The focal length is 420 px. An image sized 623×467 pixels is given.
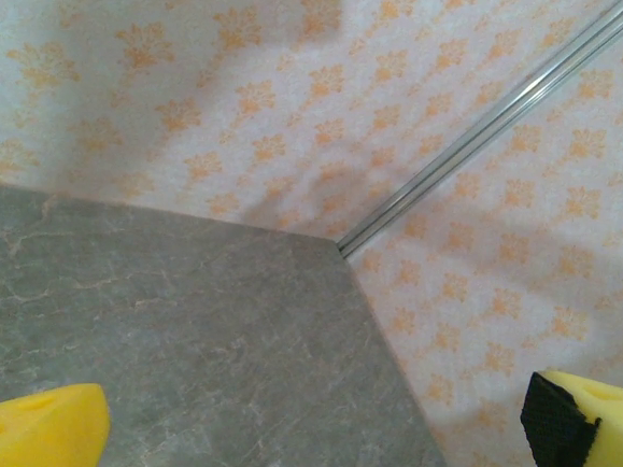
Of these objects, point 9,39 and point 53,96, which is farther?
point 53,96

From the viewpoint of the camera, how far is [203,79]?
47.5 centimetres

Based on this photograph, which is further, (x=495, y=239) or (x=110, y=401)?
(x=495, y=239)

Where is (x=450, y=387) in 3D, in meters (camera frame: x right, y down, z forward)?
(0.250, 0.278, 0.757)

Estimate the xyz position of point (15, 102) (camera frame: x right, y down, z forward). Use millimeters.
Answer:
(-291, -129, 412)

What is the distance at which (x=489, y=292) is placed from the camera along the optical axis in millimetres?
733

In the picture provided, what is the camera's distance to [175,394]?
0.456 meters

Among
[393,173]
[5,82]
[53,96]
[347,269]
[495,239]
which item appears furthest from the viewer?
[347,269]

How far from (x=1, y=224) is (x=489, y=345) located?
0.721 metres

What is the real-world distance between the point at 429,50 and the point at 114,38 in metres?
0.392

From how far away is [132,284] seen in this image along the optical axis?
19.90 inches

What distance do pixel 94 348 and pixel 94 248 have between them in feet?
0.423

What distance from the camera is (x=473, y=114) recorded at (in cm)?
73.1

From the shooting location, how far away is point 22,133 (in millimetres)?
440

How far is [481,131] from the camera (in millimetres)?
752

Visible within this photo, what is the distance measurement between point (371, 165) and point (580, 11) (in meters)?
0.375

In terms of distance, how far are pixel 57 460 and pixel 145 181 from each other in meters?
0.528

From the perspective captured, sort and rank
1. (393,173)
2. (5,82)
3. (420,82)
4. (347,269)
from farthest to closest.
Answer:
(347,269), (393,173), (420,82), (5,82)

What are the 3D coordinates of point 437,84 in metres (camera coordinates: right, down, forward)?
(0.188, -0.223, 0.633)

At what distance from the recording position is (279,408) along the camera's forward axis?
0.539m

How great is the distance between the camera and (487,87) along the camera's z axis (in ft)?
2.252

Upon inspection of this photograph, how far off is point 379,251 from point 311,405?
0.398 metres
